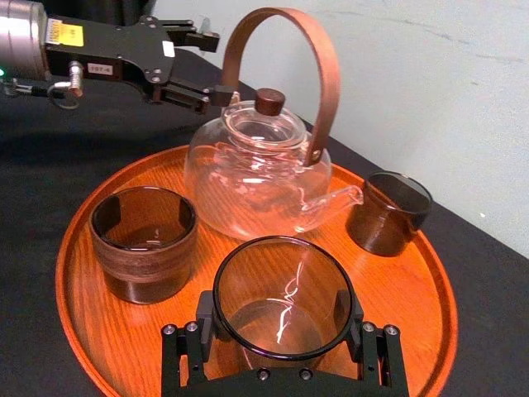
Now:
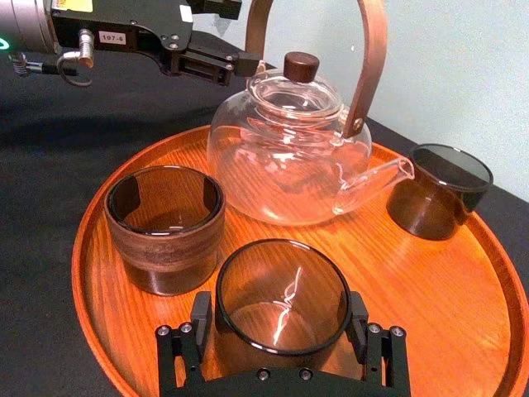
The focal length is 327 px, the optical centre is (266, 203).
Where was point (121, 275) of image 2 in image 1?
[100, 285]
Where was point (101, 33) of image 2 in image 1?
[89, 65]
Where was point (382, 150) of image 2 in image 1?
[342, 171]
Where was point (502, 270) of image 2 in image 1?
[440, 283]
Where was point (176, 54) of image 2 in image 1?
[158, 86]
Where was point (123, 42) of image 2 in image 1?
[110, 73]
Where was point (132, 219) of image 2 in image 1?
[113, 234]
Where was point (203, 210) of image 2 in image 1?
[178, 227]
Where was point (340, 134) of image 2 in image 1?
[301, 162]
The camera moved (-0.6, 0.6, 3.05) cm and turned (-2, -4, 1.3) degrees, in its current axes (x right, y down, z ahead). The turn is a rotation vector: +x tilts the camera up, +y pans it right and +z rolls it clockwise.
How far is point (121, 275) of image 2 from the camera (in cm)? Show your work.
Same point in image 1: (100, 285)
Lens distortion: small
With the camera's turn undone = (100, 285) rotated by (2, 4, -1.3) degrees = (131, 274)
Parallax in x = 131 - 121 = 10 px
Pixels from centre = 131 - 266 = -135 px
Depth = (focal length * move right - pixels from centre * move ahead) / parallax = (327 * (-0.6) - (-135) * 3.05) / 10 = (-196.2 - (-411.75)) / 10 = 215.55 / 10 = 21.6 cm
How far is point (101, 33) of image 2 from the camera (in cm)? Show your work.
Same point in image 1: (89, 65)
Lens distortion: small
With the camera's turn undone = (89, 65) rotated by (2, 4, -1.3) degrees = (112, 60)
Parallax in y = 60 - 33 = 27 px
Pixels from centre = 60 - 203 = -143 px
Depth = (focal length * move down - pixels from centre * move ahead) / parallax = (327 * 0.6 - (-143) * 3.05) / 27 = (196.2 - (-436.15)) / 27 = 632.35 / 27 = 23.4 cm
